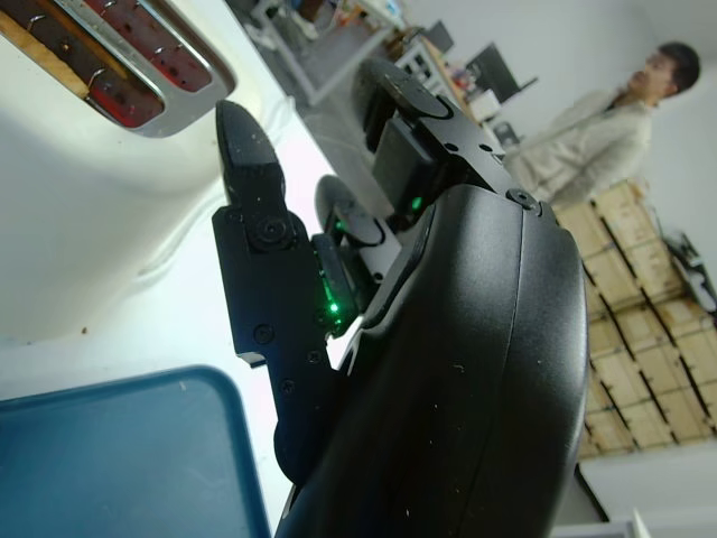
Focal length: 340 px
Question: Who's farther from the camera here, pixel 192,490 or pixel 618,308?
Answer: pixel 618,308

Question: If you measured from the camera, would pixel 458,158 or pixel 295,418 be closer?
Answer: pixel 295,418

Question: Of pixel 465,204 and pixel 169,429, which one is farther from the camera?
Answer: pixel 169,429

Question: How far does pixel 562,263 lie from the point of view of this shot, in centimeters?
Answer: 7.1

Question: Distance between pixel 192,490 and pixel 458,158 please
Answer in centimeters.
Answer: 25.5

